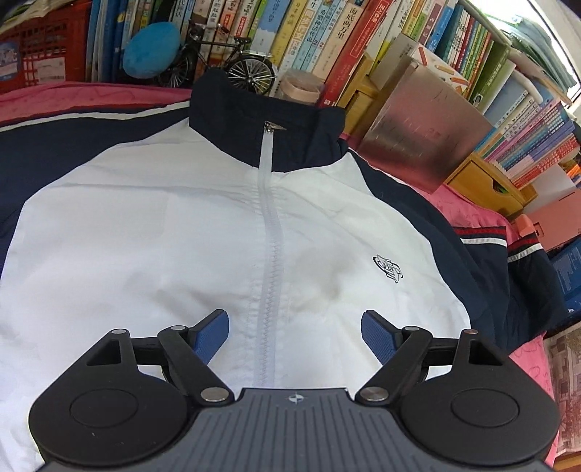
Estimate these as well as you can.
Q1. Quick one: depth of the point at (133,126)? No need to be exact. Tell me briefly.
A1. Approximately 8 inches.

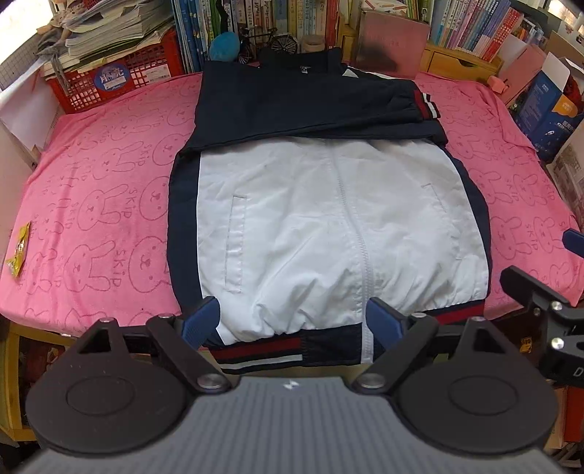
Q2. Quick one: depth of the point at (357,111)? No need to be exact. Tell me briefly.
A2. Approximately 17 inches.

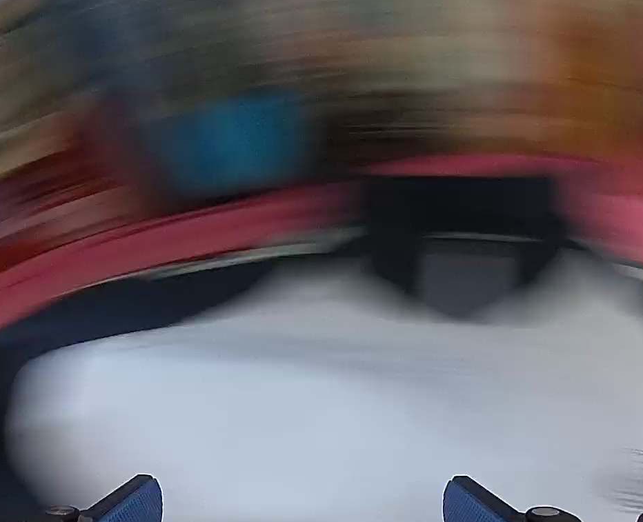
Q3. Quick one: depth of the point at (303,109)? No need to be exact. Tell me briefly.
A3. Approximately 16 inches.

